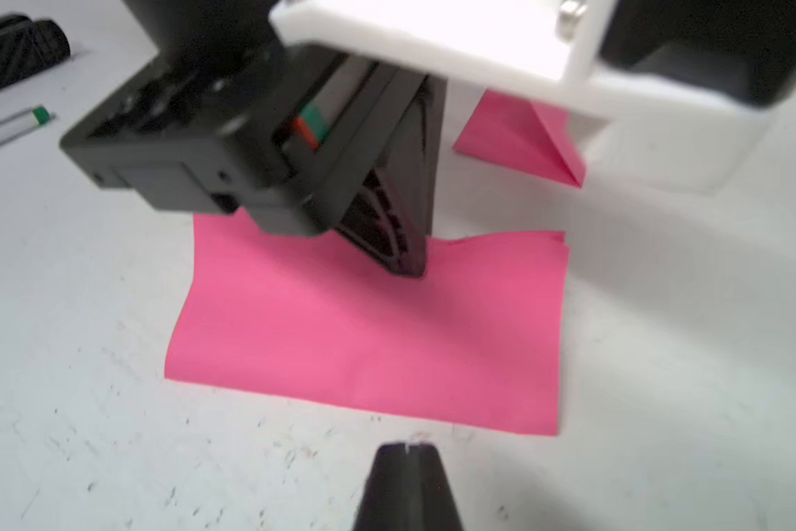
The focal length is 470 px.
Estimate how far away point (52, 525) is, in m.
0.15
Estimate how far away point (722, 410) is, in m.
0.17
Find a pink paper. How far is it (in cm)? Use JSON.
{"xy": [296, 321], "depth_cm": 19.1}
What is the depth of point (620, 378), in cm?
18.2
